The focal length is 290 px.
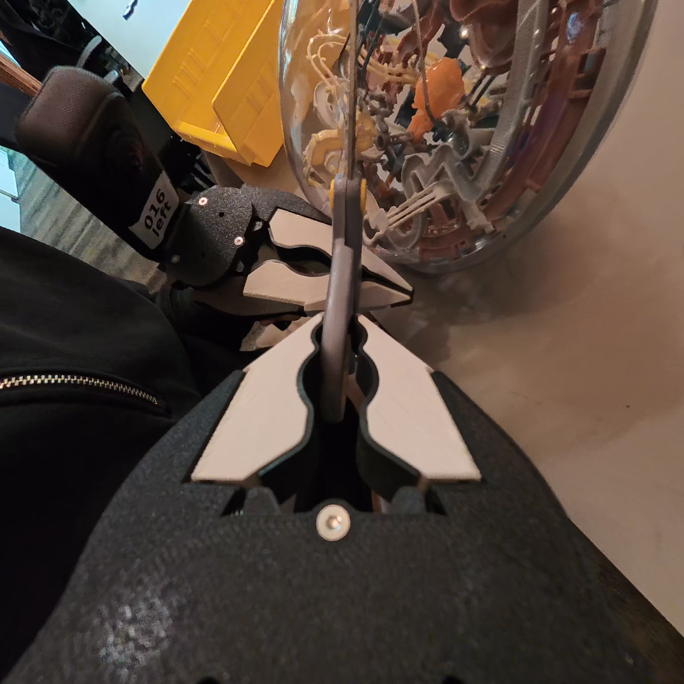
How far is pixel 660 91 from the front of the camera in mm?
218

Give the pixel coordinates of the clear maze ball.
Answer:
(481, 129)

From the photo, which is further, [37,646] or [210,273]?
[210,273]

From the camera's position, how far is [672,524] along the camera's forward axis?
0.551 ft

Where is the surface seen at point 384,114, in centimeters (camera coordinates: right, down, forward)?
(2.2, -11.8, 14.9)

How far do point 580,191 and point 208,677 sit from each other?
0.324 m

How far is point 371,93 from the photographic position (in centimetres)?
14.9

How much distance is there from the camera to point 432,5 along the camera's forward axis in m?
0.117

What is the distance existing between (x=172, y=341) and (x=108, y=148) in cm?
14.9

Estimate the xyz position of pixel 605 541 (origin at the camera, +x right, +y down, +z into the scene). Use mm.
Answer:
(164, 124, 179)

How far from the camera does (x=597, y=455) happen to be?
18.9 centimetres

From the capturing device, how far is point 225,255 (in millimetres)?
184

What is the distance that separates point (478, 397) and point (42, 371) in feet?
0.930

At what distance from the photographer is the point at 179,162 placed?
968mm

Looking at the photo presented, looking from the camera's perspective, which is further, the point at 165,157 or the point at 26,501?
the point at 165,157

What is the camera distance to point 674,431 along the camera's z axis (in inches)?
6.92

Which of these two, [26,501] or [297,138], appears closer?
[26,501]
